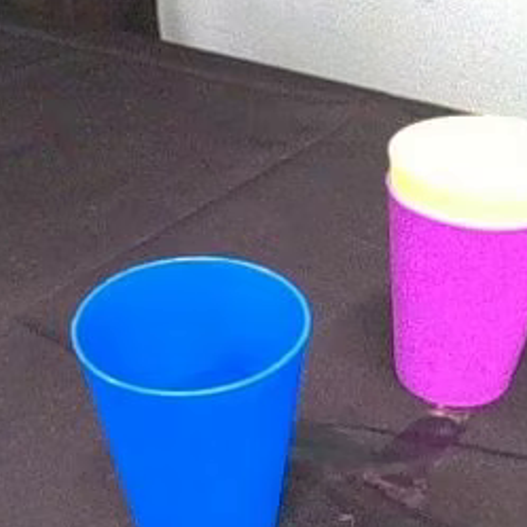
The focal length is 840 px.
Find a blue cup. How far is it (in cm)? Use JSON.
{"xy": [191, 346], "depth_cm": 26.3}
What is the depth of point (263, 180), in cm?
47.7
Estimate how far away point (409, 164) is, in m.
0.269
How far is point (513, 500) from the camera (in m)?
0.275
